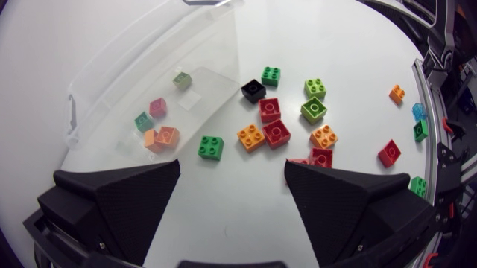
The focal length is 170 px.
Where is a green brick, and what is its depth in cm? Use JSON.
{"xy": [210, 146], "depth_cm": 25.2}
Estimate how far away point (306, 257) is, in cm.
15.2
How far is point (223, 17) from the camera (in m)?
0.19
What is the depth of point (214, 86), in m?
0.26
